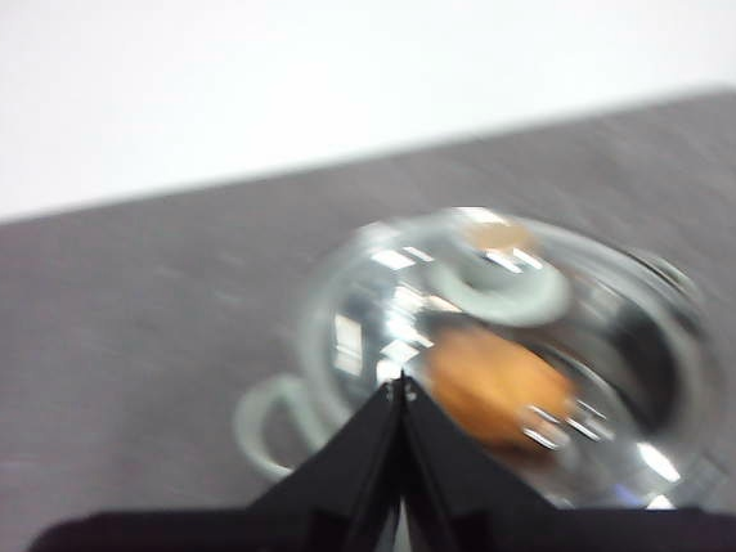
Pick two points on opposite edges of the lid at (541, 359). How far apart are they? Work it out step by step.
Real size ≈ 23.5 cm
Edge pixels: (311, 282), (711, 416)
Size in the image = √((711 - 311)² + (416 - 282)²) = 422 px
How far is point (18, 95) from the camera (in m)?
0.634
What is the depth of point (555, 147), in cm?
84.0
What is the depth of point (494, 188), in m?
0.748
